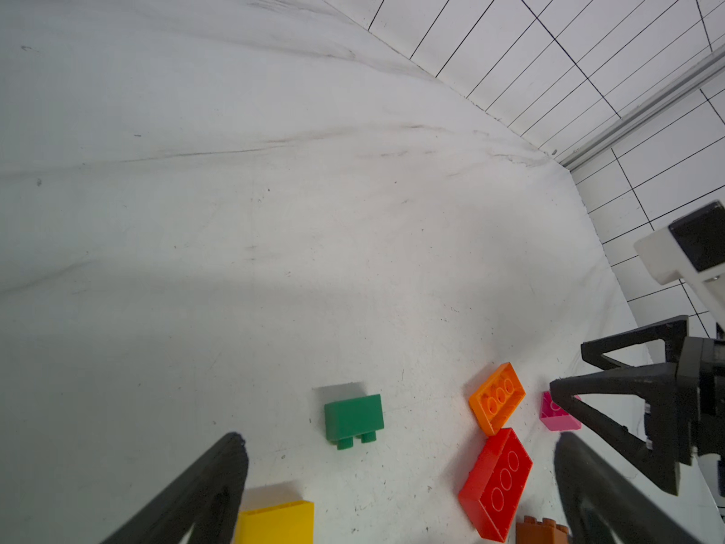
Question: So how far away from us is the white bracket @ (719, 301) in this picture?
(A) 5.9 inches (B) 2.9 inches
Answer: (A)

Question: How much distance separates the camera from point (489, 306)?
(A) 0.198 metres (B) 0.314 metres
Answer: (B)

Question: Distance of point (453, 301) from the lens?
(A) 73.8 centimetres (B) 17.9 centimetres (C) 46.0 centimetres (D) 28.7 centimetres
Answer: (D)

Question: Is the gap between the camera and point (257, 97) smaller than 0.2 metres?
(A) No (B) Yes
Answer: (A)

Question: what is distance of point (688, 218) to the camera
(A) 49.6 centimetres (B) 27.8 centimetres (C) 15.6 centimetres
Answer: (C)

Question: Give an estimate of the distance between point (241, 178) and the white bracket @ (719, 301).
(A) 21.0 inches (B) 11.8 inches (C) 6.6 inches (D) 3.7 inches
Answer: (B)

